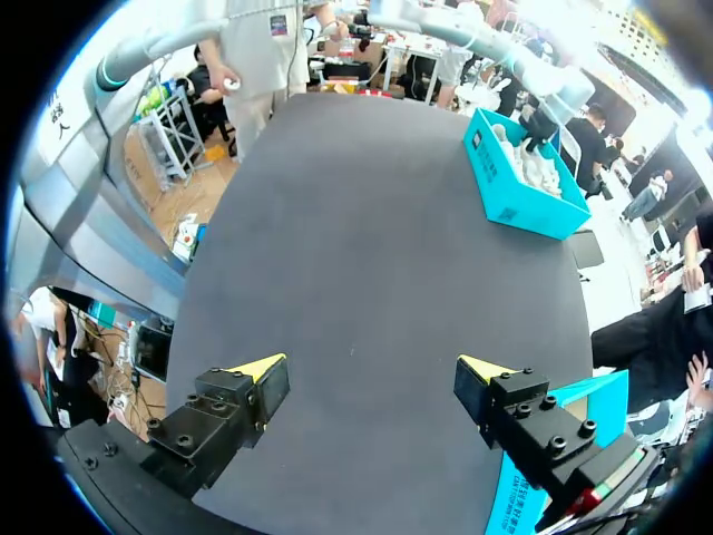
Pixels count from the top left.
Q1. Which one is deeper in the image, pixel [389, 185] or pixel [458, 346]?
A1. pixel [389, 185]

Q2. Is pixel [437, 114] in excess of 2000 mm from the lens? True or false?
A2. false

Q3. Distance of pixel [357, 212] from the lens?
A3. 471 mm

